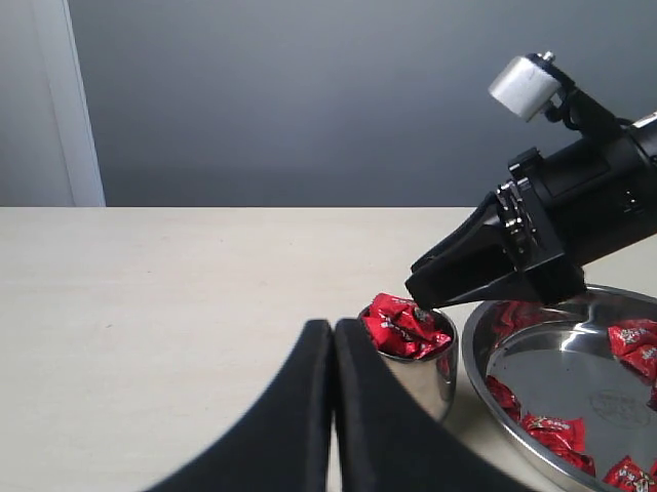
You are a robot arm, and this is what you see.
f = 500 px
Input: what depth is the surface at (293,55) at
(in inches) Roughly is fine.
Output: The camera's distance to the surface at (293,55) comes out to 33 in.
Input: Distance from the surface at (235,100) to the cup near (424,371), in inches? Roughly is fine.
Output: Between the cup near (424,371) and the surface at (235,100), the distance is 26 in.
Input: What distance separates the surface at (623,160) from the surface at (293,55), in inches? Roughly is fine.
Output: The surface at (623,160) and the surface at (293,55) are 25 in apart.
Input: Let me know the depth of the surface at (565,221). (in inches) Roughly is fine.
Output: The photo places the surface at (565,221) at a depth of 11 in.
